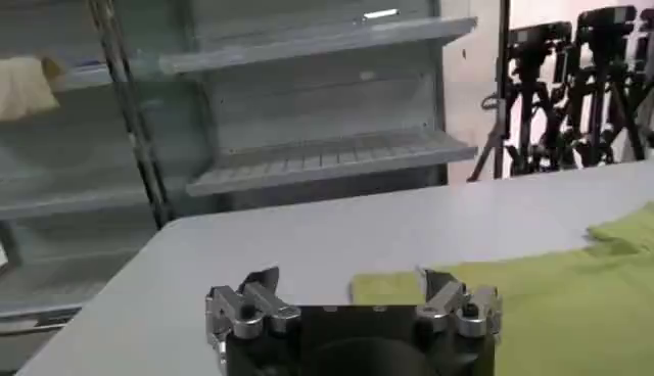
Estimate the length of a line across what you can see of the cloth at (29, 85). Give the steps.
Real span: about 15.4 cm
Opposite edges: (29, 57), (29, 114)
Apparent span = 114 - 57 = 57 px
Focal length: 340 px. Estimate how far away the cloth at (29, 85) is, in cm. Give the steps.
Distance = focal length * real span / apparent span = 340 * 15.4 / 57 = 91.9 cm
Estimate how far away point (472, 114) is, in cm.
134.6
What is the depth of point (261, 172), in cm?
108.5
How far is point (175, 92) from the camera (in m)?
1.07
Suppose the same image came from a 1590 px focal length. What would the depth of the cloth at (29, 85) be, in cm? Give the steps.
Distance = focal length * real span / apparent span = 1590 * 15.4 / 57 = 429.6 cm
